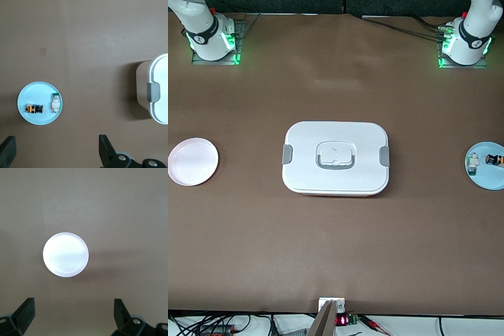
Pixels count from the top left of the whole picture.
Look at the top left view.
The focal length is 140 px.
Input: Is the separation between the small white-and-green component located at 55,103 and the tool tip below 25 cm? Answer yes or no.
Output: no
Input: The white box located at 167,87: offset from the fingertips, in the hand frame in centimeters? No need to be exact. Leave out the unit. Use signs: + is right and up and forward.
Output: +34, +3, +29
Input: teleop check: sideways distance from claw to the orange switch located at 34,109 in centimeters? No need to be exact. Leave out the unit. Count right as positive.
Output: -12
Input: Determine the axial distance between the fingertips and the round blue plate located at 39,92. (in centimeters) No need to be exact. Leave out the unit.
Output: 43
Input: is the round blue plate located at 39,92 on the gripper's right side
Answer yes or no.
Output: no
